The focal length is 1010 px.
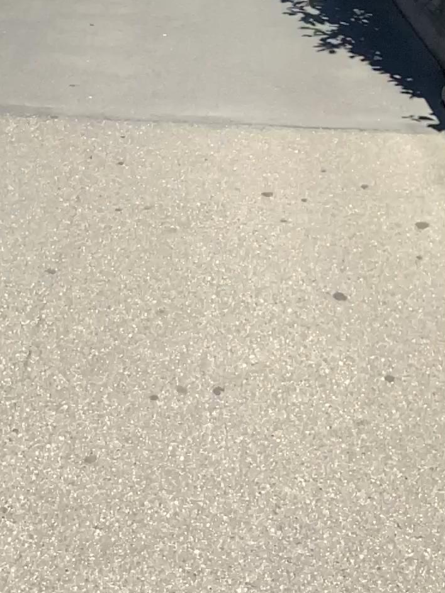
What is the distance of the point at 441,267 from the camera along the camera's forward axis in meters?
2.91

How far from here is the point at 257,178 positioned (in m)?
3.39

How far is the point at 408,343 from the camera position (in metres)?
2.53

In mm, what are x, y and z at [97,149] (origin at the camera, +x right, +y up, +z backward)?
(-441, 515, -3504)

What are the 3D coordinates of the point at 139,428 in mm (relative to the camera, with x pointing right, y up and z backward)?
(-175, -277, -2140)

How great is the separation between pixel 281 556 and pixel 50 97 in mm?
2534

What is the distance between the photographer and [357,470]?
6.80 feet

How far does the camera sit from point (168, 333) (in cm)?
248

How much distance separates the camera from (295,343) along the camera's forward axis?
8.17ft

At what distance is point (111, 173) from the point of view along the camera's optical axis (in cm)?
334

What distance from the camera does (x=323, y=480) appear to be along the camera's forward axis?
204 centimetres

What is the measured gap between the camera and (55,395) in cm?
222

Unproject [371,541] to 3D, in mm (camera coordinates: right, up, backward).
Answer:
(273, -450, -1896)
